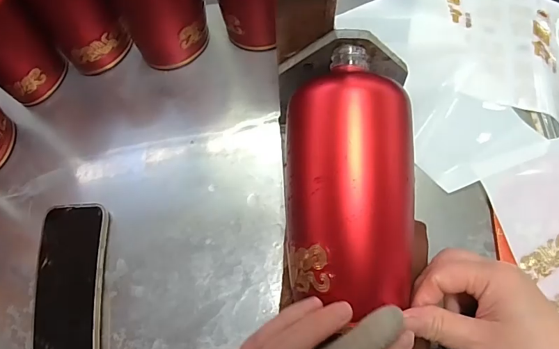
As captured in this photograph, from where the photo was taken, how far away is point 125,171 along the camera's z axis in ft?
1.302

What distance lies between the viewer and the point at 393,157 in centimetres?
26.5

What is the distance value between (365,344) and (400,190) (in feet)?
0.334

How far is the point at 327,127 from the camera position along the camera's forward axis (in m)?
0.265

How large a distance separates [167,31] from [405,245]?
296mm

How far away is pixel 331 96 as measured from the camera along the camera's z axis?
0.267 m

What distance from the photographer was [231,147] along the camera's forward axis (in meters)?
0.399

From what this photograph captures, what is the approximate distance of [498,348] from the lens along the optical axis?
21.0cm

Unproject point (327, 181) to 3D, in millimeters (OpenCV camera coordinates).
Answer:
(29, 4, 260)

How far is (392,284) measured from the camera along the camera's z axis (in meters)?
0.254

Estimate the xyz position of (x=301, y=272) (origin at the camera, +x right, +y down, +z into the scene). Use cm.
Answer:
(1.3, 5.9, 25.4)

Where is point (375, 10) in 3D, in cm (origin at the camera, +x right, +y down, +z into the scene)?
(10.0, -19.3, 46.3)

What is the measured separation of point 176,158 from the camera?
15.64 inches

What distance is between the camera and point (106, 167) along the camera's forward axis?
0.402 m
